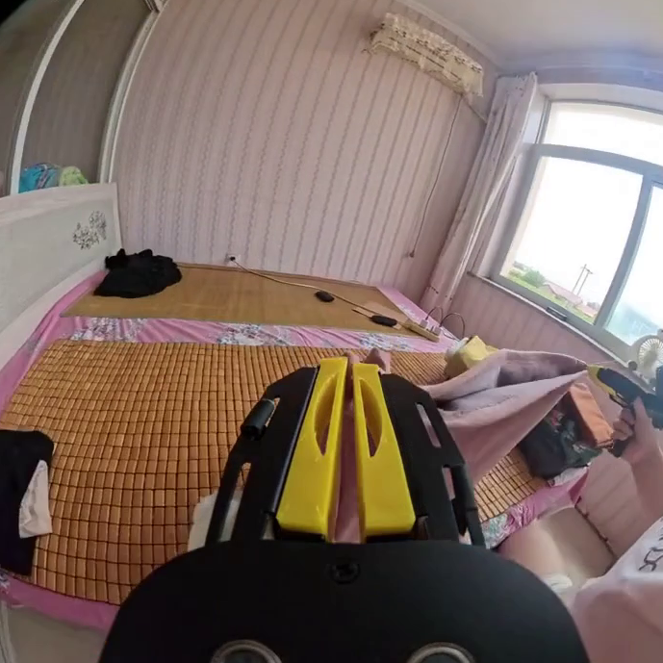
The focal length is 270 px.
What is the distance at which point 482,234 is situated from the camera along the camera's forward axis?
1.948 meters

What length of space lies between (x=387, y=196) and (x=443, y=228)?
596 mm

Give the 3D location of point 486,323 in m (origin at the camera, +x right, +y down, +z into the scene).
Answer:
(1.218, -0.080, 1.922)

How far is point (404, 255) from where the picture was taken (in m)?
2.114

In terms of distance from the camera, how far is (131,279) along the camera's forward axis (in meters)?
1.130

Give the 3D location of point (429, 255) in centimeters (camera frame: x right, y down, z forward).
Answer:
(82.4, -66.1, 217.6)

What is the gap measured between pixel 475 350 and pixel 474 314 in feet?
4.041

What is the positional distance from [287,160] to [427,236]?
124.6cm

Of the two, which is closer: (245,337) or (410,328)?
(245,337)

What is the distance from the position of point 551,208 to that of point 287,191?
208.6 centimetres

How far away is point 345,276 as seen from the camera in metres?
2.051

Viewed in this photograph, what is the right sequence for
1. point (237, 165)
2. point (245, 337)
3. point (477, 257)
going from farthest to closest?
1. point (477, 257)
2. point (237, 165)
3. point (245, 337)

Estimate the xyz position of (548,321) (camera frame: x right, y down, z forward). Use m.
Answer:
(1.456, -0.097, 1.467)

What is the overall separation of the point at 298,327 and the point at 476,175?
6.508 feet

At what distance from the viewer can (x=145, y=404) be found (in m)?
0.566

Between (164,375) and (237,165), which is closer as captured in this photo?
(164,375)

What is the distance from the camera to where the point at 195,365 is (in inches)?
29.80

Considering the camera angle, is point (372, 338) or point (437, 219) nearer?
point (372, 338)

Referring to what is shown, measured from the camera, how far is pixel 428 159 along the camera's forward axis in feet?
5.920

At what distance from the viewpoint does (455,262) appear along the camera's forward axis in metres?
2.032

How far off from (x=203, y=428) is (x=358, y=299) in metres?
1.324

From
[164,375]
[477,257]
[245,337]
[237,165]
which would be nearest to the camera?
[164,375]

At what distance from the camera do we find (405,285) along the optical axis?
224.1cm
